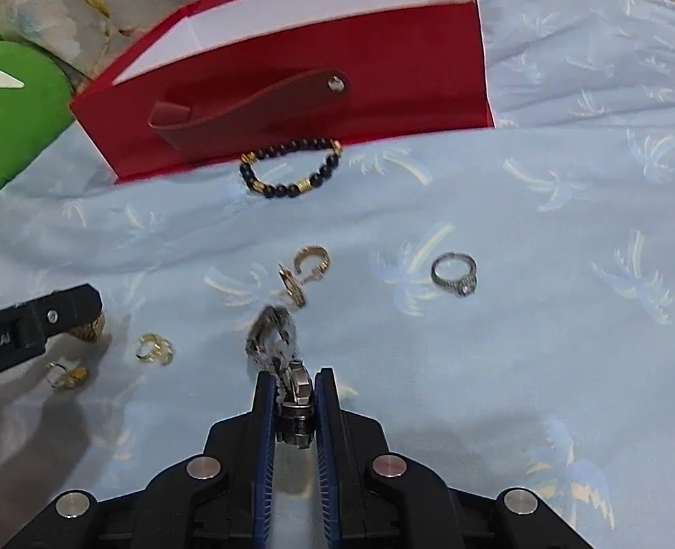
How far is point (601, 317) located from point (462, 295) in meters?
0.062

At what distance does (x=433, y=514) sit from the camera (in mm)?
62

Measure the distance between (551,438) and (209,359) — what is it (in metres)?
0.145

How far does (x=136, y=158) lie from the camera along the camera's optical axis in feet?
1.081

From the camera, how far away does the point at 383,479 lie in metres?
0.071

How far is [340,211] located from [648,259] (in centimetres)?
16.5

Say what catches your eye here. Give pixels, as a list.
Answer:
- silver watch (271, 334)

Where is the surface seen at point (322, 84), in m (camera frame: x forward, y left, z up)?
(0.252, 0.008, 0.120)

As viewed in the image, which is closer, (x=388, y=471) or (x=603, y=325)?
(x=388, y=471)

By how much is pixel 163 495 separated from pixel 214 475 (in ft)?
0.034

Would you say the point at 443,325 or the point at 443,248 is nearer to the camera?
the point at 443,325

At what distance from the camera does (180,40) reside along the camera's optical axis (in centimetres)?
43.3

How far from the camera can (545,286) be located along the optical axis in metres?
0.168

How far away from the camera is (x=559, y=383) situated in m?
0.138

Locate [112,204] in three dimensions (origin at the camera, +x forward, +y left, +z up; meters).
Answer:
(0.301, 0.176, 0.056)

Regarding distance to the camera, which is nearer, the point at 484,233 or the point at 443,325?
the point at 443,325

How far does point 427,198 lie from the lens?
22.4cm

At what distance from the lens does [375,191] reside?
239 mm
